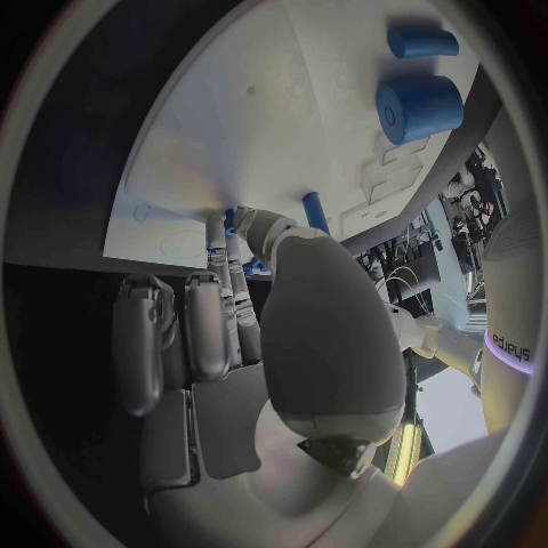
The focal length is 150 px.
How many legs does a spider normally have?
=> A spider normally has eight legs.
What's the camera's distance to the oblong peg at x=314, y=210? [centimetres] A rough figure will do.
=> 13 cm.
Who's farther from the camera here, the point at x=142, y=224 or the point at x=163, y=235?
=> The point at x=163, y=235.
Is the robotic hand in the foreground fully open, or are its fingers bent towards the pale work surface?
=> Its fingers appear to be bent towards the pale work surface rather than fully open.
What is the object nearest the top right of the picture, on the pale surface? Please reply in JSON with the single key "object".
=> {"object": "blue block with a curved outline"}
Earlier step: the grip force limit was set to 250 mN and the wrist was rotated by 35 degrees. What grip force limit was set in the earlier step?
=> The grip force limit was set to 250 mN.
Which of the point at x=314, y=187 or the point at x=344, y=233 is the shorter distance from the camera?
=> The point at x=314, y=187.
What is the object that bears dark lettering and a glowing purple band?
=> It appears to be part of a robot arm.
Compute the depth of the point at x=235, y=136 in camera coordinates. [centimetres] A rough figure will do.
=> 7 cm.
